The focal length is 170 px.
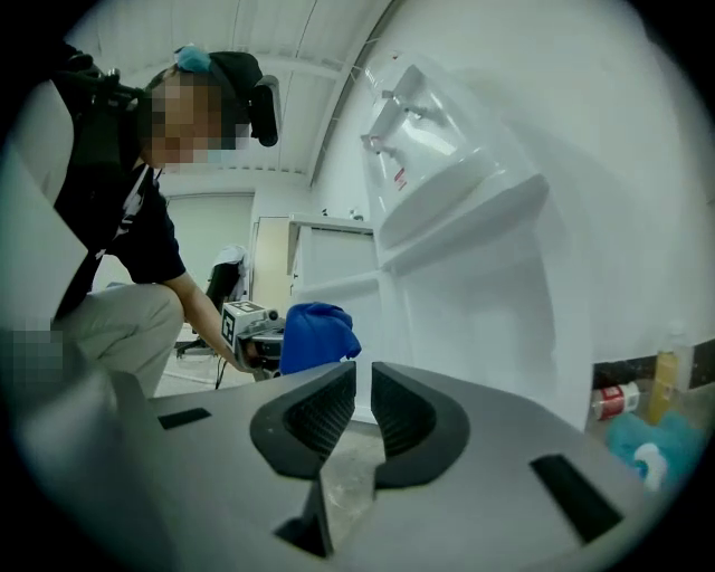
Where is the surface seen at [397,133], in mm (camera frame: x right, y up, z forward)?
(83, 336, 304)

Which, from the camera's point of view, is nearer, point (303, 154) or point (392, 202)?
point (392, 202)

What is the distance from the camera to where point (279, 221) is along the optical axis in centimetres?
221.9

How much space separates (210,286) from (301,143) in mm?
2426

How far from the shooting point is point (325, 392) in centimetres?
7.4

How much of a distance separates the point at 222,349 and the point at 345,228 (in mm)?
766

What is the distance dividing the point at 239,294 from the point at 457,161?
2.247 meters

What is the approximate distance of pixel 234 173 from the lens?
2.268 metres

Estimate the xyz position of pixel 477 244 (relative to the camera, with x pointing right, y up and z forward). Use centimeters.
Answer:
(14.7, 4.8, 18.5)

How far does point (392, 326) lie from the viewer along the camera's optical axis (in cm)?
33.5

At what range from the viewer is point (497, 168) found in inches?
4.65

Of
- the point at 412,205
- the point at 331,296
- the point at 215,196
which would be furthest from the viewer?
the point at 215,196

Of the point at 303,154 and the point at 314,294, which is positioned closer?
the point at 314,294

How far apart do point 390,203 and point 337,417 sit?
14.80 inches

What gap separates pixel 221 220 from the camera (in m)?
2.190

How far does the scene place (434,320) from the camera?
0.330m

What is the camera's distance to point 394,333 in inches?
13.05
